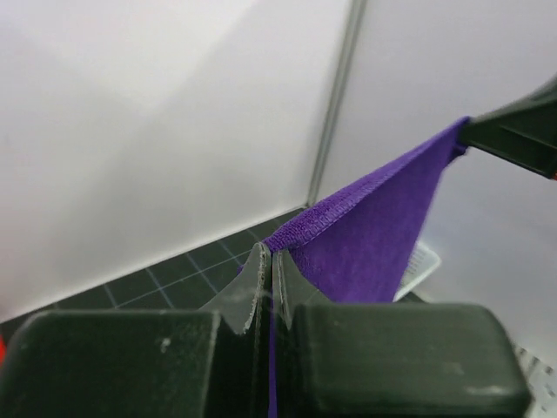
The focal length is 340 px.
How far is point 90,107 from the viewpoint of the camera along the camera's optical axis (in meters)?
0.612

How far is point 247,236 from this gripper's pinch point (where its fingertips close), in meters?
0.881

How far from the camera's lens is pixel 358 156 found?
3.419 ft

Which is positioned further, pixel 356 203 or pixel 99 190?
pixel 99 190

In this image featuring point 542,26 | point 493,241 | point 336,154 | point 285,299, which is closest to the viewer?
point 285,299

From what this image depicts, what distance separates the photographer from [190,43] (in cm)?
67.1

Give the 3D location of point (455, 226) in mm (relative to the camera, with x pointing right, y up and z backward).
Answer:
(458, -41, -882)

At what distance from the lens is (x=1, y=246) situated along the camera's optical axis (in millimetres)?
632

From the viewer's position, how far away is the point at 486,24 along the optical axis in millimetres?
704

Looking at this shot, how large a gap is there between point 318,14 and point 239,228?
62.0 cm

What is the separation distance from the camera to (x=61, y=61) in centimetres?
54.9

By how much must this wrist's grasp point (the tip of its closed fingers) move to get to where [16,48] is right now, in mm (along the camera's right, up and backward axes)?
(-390, 261, -357)

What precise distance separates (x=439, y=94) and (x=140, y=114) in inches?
26.82

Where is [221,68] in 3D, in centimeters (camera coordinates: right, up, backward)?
(-12.7, 31.2, -74.5)

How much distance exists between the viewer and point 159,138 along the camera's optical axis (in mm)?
733

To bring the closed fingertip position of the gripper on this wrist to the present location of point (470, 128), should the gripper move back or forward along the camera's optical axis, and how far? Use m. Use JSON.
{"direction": "forward", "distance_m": 0.152}

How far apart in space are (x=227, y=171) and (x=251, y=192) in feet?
0.434

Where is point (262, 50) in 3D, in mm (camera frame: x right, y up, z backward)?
(-39, 372, -791)

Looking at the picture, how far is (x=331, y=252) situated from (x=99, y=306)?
0.741 metres

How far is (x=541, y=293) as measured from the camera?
77.8 centimetres

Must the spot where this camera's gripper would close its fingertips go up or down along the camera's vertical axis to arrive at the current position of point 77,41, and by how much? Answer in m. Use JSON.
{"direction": "up", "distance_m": 0.294}

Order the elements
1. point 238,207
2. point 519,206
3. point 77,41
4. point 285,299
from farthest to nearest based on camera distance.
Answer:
point 238,207
point 519,206
point 77,41
point 285,299

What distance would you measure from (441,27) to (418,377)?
3.040ft

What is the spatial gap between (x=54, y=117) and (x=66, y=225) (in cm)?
22.4

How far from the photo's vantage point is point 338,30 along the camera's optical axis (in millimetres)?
913

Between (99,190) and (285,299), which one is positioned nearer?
(285,299)

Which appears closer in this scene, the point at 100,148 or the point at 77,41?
the point at 77,41
